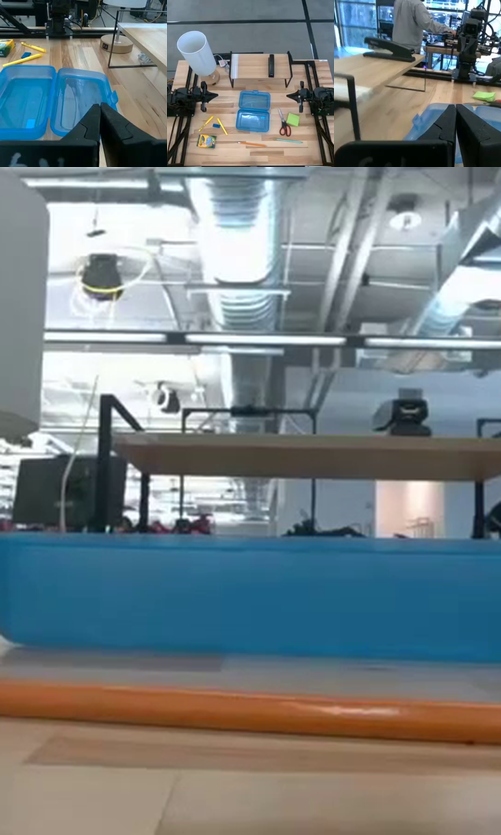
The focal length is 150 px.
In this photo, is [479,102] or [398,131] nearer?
[398,131]

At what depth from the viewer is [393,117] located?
440mm

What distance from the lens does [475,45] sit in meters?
0.524

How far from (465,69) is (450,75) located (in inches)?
3.98

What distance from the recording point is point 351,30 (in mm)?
4340

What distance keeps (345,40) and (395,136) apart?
4.687 meters

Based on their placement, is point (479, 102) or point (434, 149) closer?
point (434, 149)

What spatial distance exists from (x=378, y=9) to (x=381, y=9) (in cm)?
8.9

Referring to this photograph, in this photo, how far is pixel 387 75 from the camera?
32.0cm

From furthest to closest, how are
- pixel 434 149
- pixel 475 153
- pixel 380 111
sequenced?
pixel 380 111 → pixel 475 153 → pixel 434 149

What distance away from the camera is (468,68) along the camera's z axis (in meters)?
0.713

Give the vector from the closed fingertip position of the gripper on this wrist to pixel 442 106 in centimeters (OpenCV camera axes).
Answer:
(5.4, 5.2, 36.7)

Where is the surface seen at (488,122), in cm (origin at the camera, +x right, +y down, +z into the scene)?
(20.4, 11.2, 40.6)

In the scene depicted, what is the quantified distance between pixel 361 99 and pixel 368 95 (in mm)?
16

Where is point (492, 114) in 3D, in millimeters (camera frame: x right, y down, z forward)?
(221, 92, 412)

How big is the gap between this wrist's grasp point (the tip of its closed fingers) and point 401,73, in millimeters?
268

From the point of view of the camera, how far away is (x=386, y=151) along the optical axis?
37 mm

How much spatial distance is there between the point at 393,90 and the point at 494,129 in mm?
567

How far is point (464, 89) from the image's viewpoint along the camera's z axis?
0.650 metres

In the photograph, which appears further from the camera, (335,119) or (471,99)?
(471,99)

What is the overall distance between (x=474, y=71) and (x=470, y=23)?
322mm

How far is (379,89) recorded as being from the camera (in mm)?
267

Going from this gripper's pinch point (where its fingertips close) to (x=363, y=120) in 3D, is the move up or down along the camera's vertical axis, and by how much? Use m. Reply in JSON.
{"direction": "down", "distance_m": 0.079}

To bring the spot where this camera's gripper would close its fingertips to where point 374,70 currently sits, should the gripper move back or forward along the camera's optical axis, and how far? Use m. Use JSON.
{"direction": "forward", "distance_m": 0.239}

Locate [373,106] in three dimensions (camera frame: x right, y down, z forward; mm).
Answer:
(-134, 73, 493)

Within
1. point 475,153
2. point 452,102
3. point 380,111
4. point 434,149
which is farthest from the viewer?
point 452,102

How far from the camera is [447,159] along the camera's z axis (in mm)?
36
